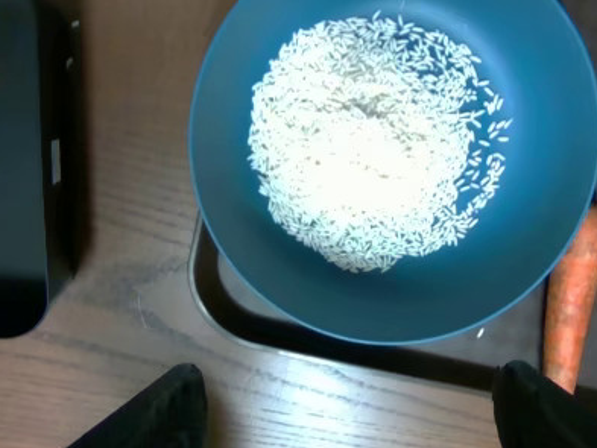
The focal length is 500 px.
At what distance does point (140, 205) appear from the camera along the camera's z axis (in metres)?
0.296

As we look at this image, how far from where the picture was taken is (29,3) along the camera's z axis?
0.888 feet

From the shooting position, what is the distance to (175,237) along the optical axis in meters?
0.299

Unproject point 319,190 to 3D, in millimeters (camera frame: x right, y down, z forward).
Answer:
(13, -19, 285)

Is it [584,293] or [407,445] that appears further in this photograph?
[407,445]

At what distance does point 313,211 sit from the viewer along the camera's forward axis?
0.289 m

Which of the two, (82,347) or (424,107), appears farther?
(82,347)

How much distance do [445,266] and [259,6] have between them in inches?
6.87

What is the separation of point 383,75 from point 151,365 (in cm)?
22.4

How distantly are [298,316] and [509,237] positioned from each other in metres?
0.126

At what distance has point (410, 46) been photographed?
26.6 cm

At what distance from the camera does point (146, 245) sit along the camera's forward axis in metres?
0.301

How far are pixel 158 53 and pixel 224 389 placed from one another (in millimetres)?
205

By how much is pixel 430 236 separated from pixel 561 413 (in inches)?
8.90

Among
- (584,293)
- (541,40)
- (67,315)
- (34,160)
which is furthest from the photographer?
(67,315)

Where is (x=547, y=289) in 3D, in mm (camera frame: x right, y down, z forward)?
(156, 41, 295)

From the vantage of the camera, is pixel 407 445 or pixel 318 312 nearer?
pixel 318 312

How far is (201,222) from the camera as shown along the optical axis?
0.296m

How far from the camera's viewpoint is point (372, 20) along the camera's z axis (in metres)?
0.263

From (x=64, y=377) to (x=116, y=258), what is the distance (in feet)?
0.279

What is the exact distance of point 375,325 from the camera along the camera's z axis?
268 millimetres

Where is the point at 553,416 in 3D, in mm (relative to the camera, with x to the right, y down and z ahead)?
(37, 28, 68)

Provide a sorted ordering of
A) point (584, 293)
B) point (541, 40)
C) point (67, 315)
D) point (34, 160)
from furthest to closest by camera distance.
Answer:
point (67, 315) → point (34, 160) → point (584, 293) → point (541, 40)
